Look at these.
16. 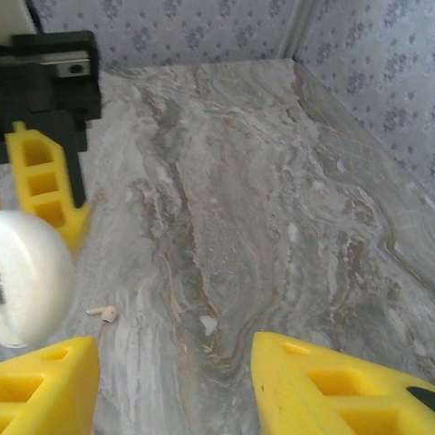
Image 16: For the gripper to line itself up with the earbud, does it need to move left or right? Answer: left
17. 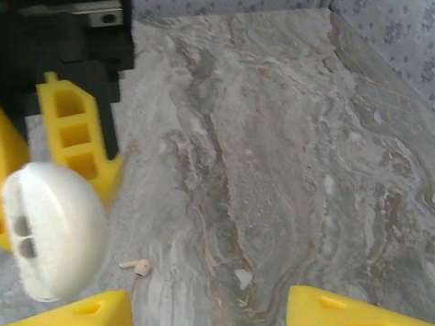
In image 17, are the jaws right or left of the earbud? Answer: right
